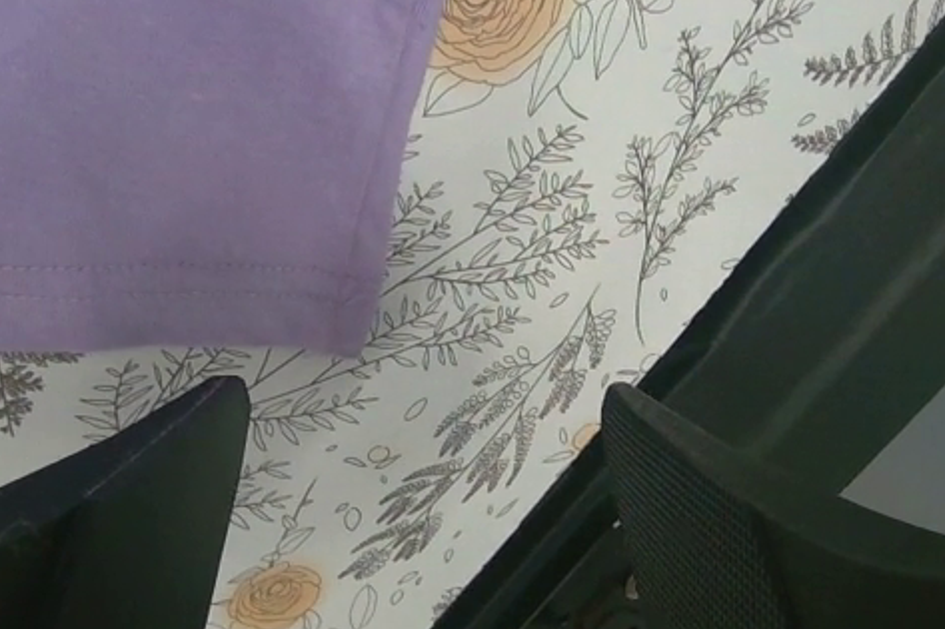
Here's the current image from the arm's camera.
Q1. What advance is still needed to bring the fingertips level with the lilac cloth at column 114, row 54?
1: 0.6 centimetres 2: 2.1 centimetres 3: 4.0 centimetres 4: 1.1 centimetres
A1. 3

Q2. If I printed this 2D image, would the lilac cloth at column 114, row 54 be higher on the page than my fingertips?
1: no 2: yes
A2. 2

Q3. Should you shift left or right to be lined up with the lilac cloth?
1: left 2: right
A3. 1

